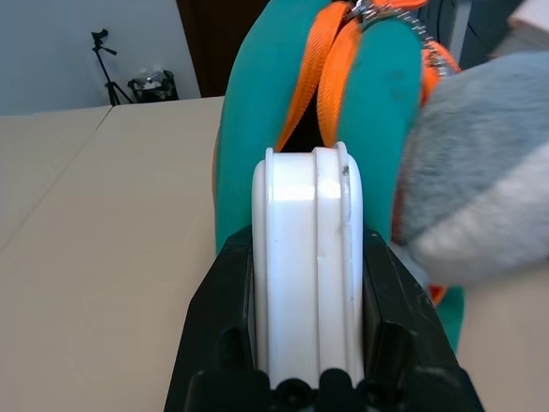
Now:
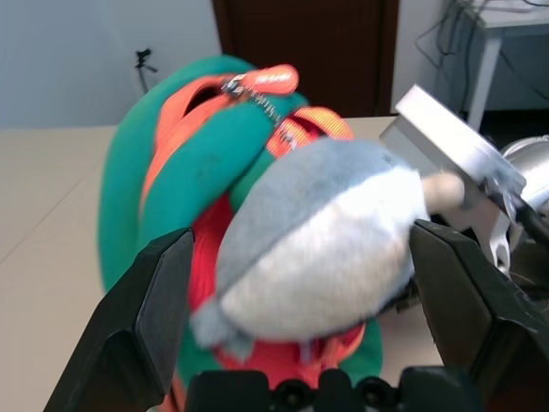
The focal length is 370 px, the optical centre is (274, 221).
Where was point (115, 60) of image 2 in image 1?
[69, 43]
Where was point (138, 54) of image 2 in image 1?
[94, 35]
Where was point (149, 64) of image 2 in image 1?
[106, 46]
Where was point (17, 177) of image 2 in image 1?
out of view
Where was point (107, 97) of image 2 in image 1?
[65, 83]
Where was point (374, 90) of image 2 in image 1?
hidden
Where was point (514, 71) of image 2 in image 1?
[478, 36]
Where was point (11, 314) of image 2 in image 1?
[28, 312]
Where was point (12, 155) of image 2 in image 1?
out of view
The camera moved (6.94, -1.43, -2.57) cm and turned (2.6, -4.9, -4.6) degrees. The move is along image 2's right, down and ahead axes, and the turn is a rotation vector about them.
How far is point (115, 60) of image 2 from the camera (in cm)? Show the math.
In image 1: (69, 43)
Lens distortion: small
With the camera's turn undone = (69, 43) rotated by (-2.6, 4.9, 4.6) degrees = (125, 56)
Disparity in x = 125 − 115 = 10 px
Pixels from centre = 125 − 274 = -149 px
Depth = (focal length × move right − pixels from centre × move ahead) / disparity = (370 × 6.94 − (-149) × (-2.57)) / 10 = (2567.8 − 382.93) / 10 = 2184.87 / 10 = 218.5 cm
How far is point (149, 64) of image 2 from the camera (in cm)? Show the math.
In image 1: (106, 46)
Lens distortion: small
With the camera's turn undone = (106, 46) rotated by (-2.6, 4.9, 4.6) degrees = (159, 60)
Disparity in x = 159 − 149 = 10 px
Pixels from centre = 159 − 274 = -115 px
Depth = (focal length × move right − pixels from centre × move ahead) / disparity = (370 × 6.94 − (-115) × (-2.57)) / 10 = (2567.8 − 295.55) / 10 = 2272.25 / 10 = 227.2 cm
